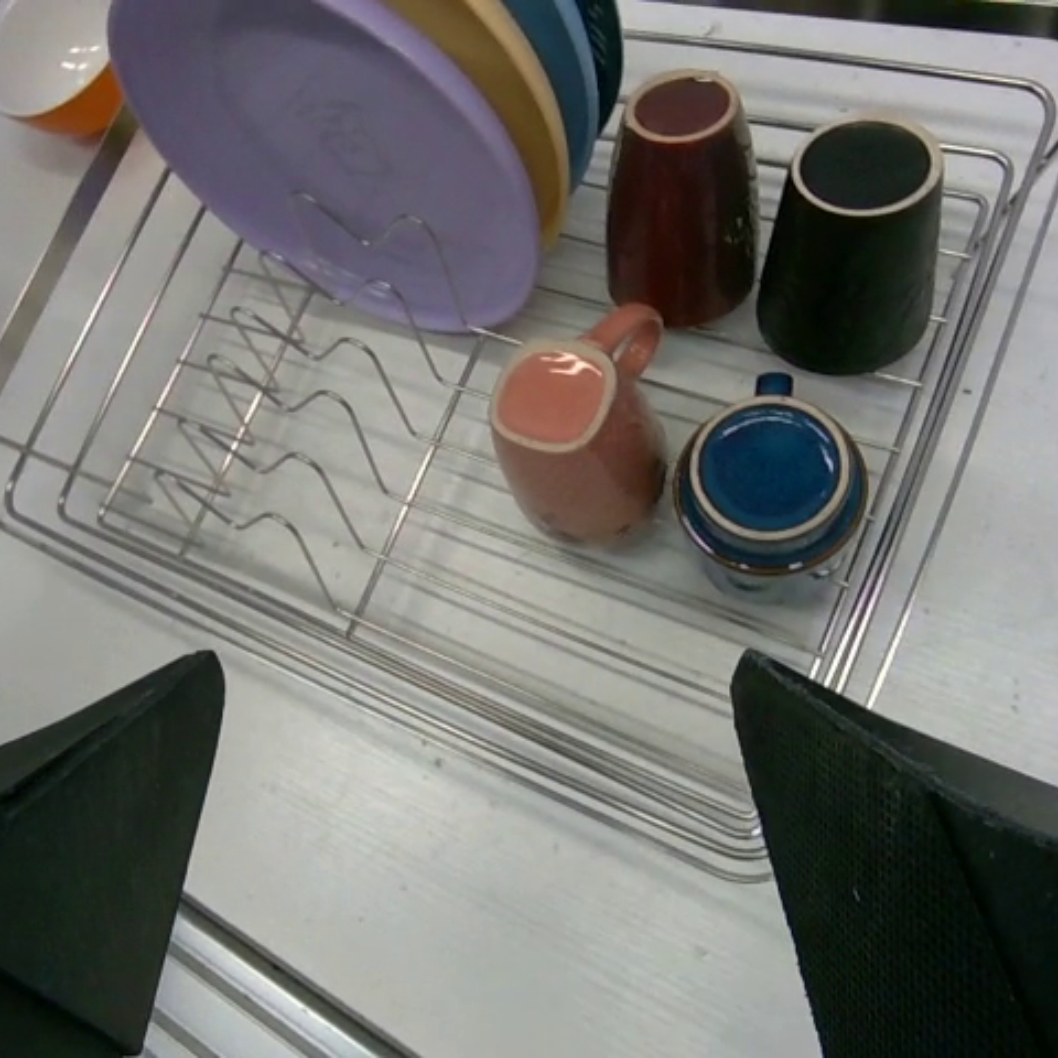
[request] Splitting the photo down the middle, which half would be wrong to throw away if the black cup located at 849,265 is needed, right or left?
[reply] right
[request] Which way would a fan aimed from the brown cup located at 684,203 at the black cup located at 849,265 push the air, left or right as seen by the camera?
[reply] right
[request] For a narrow frame that holds only half the photo, left or right, which half should go in so the part of the lavender plate located at 325,131 is excluded?
[reply] right
